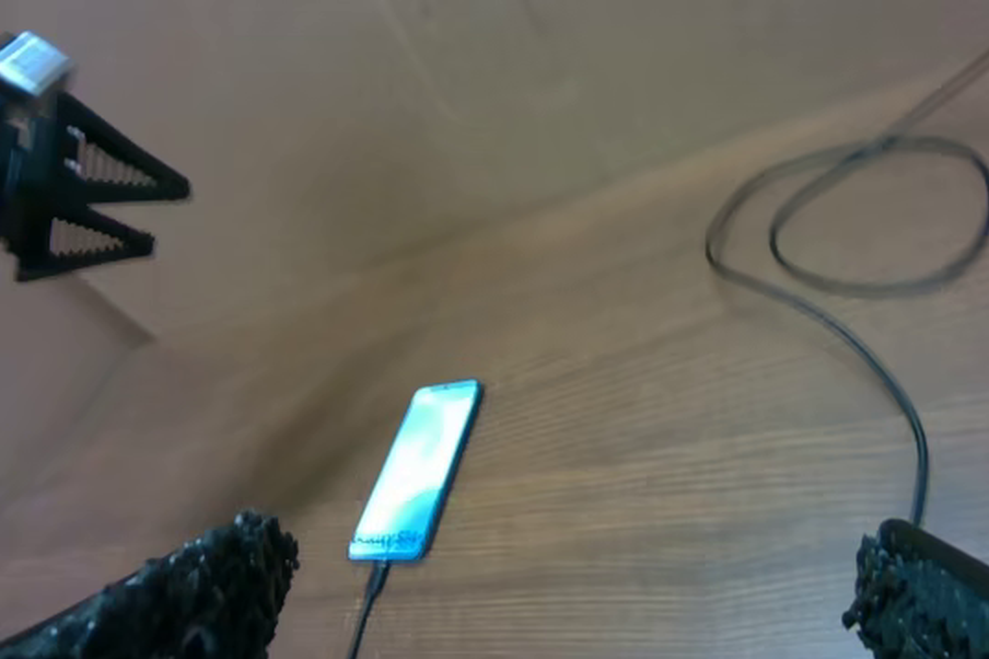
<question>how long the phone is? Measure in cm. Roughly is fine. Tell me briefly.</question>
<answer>The object referred to as the phone is roughly 16 centimeters long.</answer>
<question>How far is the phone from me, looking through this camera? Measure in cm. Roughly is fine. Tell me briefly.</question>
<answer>The z-distance from the camera to the phone is 45 centimeters.</answer>
